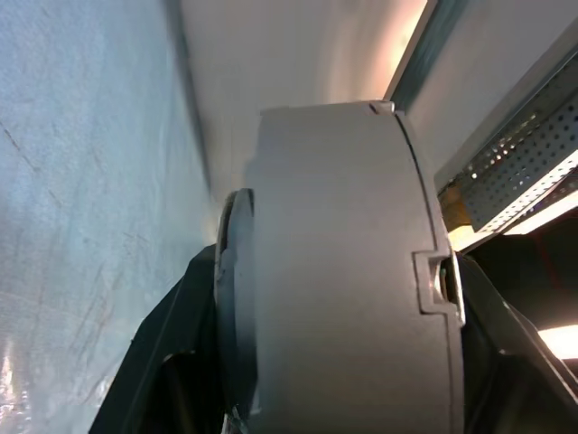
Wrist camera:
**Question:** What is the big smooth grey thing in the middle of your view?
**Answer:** It looks like a grey plastic casing with a seam and a small notch along its right side.

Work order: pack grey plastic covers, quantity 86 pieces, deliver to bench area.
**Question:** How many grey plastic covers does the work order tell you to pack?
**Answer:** 86 pieces

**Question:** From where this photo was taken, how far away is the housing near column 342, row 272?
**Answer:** 61 millimeters

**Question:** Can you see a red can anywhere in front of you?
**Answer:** No, there isn't one.

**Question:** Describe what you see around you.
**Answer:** A smooth grey casing fills the middle of the view, with dark gripper parts on either side of it near the bottom. To the left is a pale bluish, shiny surface with some scuffs and creases. On the right there is perforated metal and some bright lights against a dark background.

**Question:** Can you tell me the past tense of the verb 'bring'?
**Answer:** Brought

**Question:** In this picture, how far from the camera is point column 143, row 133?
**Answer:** 368 millimeters

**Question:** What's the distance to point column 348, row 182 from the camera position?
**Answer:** 67 millimeters

